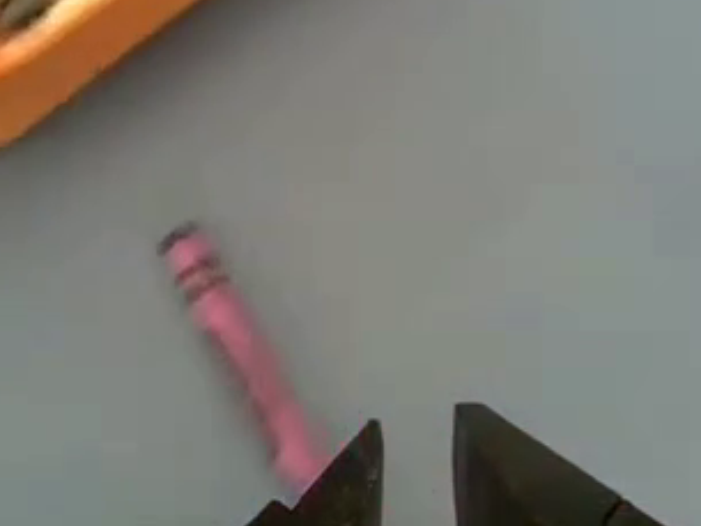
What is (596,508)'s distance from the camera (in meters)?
0.071

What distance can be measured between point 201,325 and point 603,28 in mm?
116

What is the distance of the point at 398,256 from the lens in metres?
0.162

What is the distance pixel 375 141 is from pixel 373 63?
0.72 inches

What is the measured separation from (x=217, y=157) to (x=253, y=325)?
3.7cm

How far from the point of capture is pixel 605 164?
174 millimetres

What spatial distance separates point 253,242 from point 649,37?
0.349 feet

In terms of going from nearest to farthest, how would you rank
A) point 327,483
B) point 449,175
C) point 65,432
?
point 327,483 < point 65,432 < point 449,175

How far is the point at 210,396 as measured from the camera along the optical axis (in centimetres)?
15.1

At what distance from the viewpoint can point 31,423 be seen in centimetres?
14.5

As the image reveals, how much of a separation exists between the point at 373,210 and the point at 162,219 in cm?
4.5

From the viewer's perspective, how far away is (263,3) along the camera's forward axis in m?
0.170

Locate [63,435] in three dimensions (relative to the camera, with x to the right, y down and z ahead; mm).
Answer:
(-58, 35, 145)

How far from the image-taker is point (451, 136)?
0.557 ft

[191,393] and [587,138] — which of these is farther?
[587,138]

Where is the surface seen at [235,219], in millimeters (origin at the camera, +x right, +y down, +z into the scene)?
(-25, -9, 159)

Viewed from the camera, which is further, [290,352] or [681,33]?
[681,33]

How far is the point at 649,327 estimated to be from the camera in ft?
0.548

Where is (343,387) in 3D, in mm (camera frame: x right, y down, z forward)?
(-2, 26, 155)

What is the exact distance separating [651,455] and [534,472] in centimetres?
9.5

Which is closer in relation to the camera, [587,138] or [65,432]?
[65,432]

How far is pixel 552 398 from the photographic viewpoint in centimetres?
16.1

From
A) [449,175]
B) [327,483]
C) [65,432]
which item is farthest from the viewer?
[449,175]
